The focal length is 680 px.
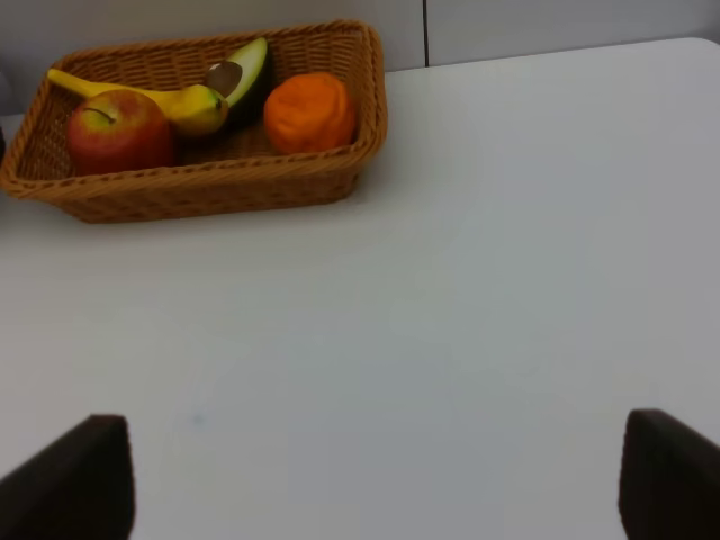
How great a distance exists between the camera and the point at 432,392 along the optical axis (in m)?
0.42

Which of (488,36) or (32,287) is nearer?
(32,287)

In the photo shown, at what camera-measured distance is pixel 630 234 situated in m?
0.49

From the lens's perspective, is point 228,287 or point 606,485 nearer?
point 606,485

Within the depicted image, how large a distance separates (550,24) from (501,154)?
0.528ft

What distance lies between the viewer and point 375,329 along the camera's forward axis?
45.7cm

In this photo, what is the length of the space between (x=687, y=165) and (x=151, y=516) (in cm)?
45.5

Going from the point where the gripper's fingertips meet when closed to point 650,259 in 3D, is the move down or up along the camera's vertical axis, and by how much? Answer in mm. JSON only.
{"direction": "up", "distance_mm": 41}

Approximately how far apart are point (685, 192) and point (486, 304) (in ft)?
0.60

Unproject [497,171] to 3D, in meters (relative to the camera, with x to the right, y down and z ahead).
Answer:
(0.112, -0.083, 0.549)

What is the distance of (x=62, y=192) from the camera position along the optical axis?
1.600ft

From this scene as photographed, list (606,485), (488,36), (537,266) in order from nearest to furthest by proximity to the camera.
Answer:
(606,485)
(537,266)
(488,36)

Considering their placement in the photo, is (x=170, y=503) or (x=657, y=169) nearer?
(x=170, y=503)

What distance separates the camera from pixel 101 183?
48.5 cm

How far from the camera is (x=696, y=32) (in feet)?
2.11

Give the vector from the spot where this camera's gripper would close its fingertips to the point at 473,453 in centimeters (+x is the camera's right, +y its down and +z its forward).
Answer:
(6.1, 7.2, 27.1)

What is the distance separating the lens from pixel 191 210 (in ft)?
1.77

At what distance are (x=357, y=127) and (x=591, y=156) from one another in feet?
0.62

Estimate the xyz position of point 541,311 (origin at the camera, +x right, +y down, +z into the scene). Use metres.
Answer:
(0.121, 0.024, 0.452)

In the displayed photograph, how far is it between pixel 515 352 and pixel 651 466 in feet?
1.08

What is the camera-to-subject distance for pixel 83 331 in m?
0.49

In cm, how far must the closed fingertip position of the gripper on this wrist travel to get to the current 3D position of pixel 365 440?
29.2

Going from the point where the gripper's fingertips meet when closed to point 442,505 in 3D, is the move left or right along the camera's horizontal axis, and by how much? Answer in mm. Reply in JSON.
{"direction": "right", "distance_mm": 41}

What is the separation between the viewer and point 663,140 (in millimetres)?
551

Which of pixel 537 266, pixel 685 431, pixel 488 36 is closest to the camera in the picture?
pixel 685 431

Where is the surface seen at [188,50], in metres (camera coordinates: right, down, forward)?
(-0.151, -0.199, 0.605)

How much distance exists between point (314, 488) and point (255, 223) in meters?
0.23
